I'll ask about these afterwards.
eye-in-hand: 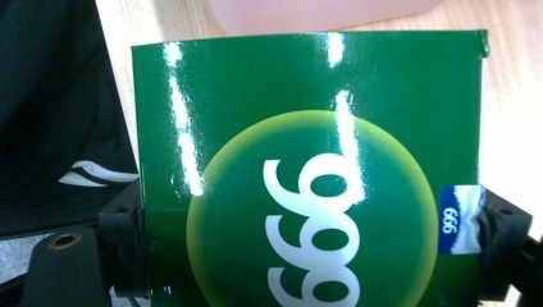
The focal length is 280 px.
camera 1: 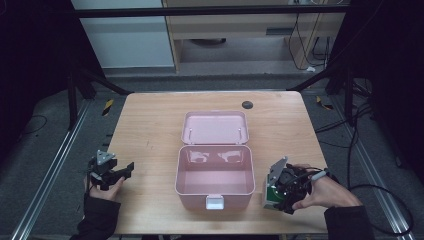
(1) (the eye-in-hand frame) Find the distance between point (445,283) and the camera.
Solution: Somewhere near 2.7 inches.
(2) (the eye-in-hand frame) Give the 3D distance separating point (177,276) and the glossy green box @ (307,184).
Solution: About 1.6 inches, straight-line.
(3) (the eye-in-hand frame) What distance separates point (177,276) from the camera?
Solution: Point (177,276) sits about 2.7 inches away.
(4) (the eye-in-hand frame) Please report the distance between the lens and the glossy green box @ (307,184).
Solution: Roughly 2.5 inches.
